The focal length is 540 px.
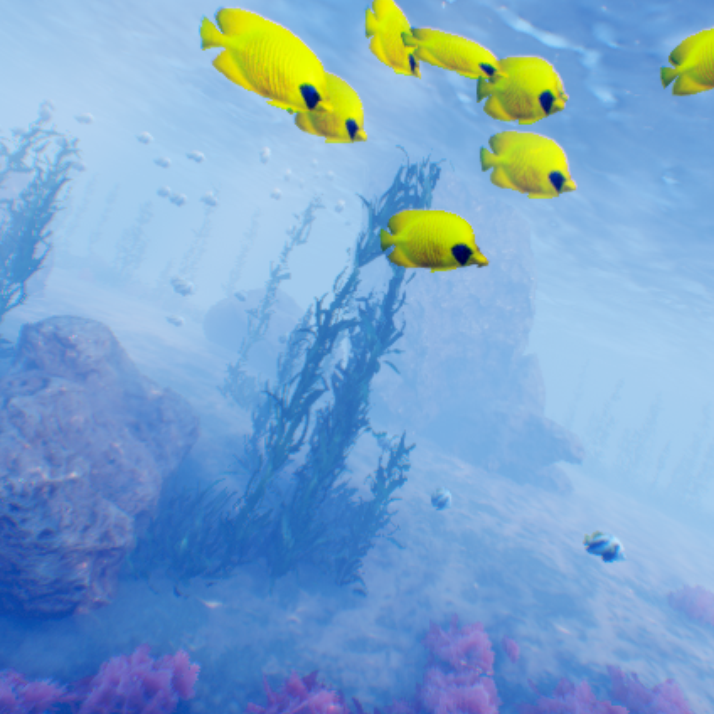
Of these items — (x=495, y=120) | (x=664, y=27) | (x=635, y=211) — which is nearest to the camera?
(x=664, y=27)

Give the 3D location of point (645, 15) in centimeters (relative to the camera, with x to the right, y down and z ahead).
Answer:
(641, -757, 1042)

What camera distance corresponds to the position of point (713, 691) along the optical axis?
34.5ft

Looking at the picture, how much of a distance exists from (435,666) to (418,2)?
15.5m

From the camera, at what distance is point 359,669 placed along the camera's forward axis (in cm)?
985

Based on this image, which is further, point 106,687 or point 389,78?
point 389,78

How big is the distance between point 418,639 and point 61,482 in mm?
6751

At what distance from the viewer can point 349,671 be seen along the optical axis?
32.0ft

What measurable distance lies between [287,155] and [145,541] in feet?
104

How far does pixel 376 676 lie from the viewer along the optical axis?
32.1 feet

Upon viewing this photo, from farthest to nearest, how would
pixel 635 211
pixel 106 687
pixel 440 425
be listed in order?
pixel 440 425
pixel 635 211
pixel 106 687

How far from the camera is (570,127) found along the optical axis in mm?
16557

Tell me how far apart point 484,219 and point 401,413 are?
10944mm

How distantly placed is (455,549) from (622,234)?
1812 cm

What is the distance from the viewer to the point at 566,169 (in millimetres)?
3937

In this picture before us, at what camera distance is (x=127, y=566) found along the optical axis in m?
10.3

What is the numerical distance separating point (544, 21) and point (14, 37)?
39.8 m

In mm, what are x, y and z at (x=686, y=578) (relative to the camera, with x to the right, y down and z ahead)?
(11661, 7714, 18577)

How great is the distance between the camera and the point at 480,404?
2595cm

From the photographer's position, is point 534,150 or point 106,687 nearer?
point 534,150

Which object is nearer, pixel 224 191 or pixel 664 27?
pixel 664 27

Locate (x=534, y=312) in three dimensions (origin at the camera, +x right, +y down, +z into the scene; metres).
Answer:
(21.59, -5.52, 62.24)

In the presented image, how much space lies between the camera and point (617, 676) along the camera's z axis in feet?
32.8
